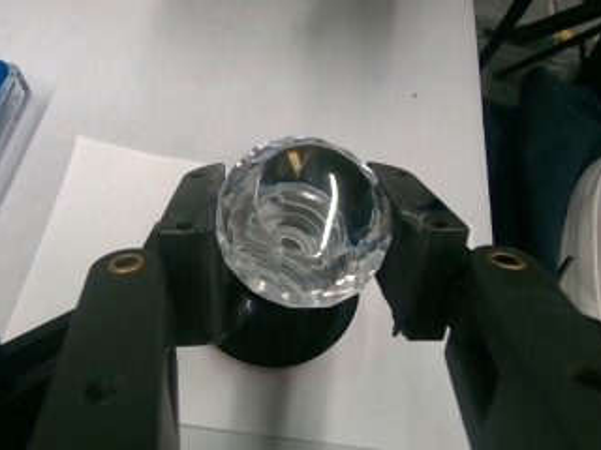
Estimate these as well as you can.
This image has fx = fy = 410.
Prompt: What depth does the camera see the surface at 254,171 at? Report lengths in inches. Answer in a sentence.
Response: The distance between the lens and the surface at 254,171 is 4.1 in.

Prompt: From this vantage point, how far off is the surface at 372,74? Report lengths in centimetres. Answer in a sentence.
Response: In camera coordinates, the surface at 372,74 has a depth of 18.0 cm.

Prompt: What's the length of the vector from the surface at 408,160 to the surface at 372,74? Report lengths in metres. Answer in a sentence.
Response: A straight line from the surface at 408,160 to the surface at 372,74 would be 0.044 m long.

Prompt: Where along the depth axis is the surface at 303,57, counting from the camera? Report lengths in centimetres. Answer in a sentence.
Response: The surface at 303,57 is at a depth of 17.6 cm.

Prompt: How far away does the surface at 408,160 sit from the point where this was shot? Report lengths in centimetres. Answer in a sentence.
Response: The estimated depth of the surface at 408,160 from the camera is 16.6 cm.

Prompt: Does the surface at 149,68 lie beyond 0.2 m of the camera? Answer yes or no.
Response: no

